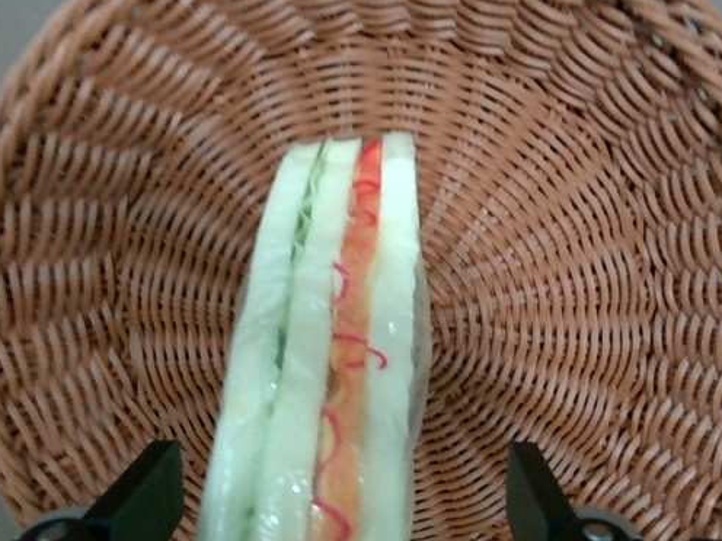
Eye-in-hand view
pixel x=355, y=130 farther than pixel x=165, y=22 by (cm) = 2.9
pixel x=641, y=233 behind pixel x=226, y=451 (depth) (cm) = 7.5
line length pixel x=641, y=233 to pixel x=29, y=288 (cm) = 23.2
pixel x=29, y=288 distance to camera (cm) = 21.1
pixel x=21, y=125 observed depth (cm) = 18.7
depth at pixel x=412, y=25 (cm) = 20.7
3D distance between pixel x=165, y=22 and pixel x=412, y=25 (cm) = 8.6
